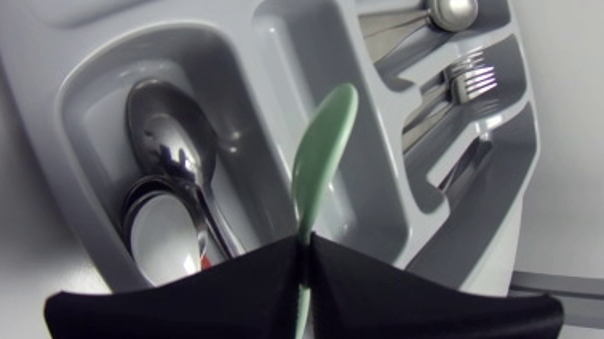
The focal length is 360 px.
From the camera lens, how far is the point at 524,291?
43.8cm

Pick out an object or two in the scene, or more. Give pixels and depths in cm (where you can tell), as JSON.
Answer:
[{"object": "slim pale-green plastic utensil", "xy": [321, 152]}, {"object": "grey moulded plastic drawer organizer", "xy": [27, 56], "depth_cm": 7.4}]

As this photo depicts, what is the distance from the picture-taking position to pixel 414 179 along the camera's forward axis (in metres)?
0.212

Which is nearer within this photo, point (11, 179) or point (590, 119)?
point (11, 179)

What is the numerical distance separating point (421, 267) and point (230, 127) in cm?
16.8

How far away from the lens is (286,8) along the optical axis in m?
0.137

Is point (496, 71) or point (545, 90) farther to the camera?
point (545, 90)

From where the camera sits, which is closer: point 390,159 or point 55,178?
point 55,178

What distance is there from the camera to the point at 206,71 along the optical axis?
12.1cm

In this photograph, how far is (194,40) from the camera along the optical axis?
10.9cm

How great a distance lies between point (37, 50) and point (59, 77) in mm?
11

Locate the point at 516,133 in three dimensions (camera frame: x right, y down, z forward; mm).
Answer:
(216, -34, 319)

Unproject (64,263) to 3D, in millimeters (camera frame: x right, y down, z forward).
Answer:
(-85, 35, 107)

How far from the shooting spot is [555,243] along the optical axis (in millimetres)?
606

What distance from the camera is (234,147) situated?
13.3 centimetres

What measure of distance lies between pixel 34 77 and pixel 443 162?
0.229 meters

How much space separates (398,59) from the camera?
22.4 centimetres

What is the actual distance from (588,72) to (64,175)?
0.625 meters
